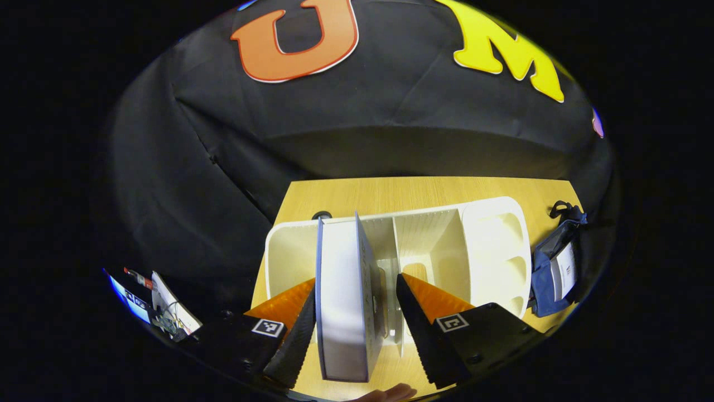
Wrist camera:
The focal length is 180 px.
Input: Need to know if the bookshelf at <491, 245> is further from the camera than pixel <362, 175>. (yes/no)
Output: No
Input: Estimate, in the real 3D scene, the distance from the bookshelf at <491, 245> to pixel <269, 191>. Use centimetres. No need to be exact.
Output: 66
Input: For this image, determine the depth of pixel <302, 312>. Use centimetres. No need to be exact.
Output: 9
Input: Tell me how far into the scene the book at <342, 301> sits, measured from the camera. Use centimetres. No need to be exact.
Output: 10
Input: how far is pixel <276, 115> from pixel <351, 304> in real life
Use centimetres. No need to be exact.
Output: 42
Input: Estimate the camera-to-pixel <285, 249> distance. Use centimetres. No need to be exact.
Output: 23
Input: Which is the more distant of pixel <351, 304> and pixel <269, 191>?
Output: pixel <269, 191>
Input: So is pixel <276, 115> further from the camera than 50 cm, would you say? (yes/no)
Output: No
